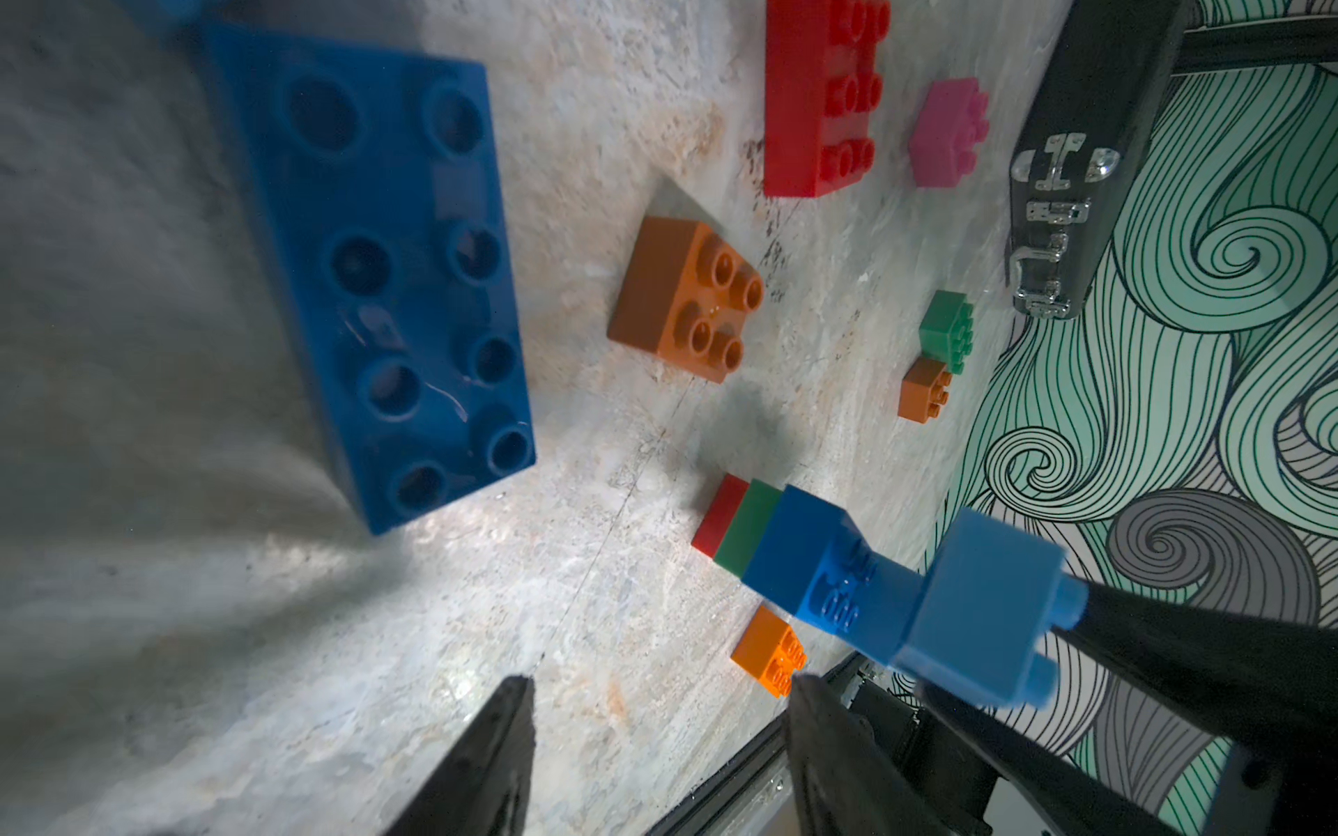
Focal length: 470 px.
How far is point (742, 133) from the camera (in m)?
0.14
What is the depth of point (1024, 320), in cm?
68.3
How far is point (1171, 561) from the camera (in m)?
0.58
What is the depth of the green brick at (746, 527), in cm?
16.2
